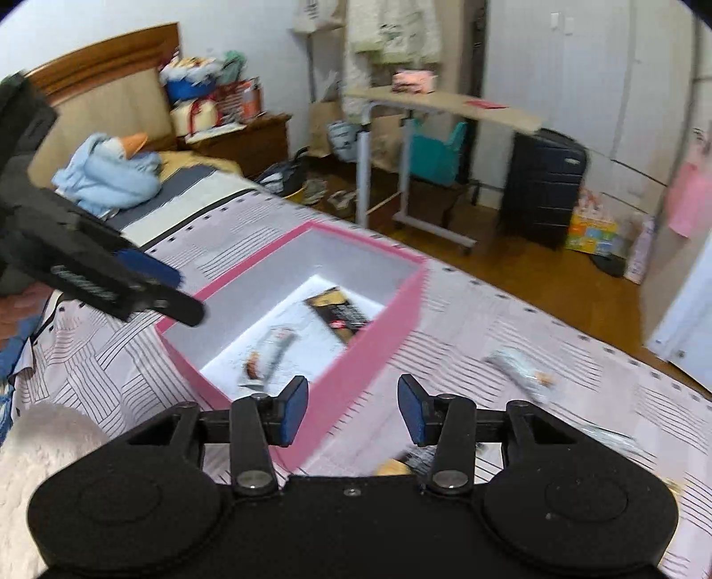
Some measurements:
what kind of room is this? It looks like a bedroom, with a wooden headboard and a patterned bedspread.
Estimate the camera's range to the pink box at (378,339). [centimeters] 36.3 cm
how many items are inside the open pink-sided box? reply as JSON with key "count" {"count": 2}
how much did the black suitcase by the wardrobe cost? The photo can't tell me what the suitcase cost.
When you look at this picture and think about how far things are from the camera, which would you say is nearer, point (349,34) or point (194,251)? point (194,251)
